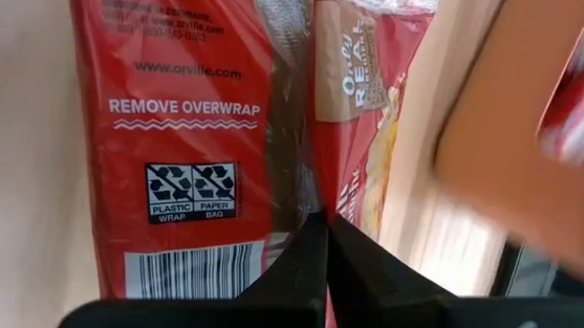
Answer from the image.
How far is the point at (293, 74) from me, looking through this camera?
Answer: 11.3 centimeters
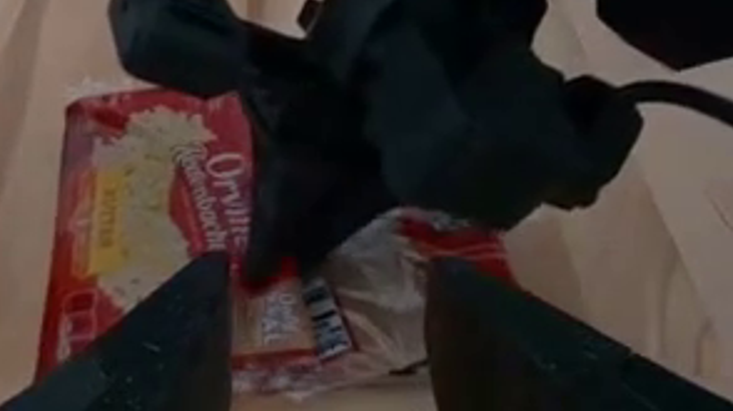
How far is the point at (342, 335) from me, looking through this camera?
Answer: 30.5 centimeters
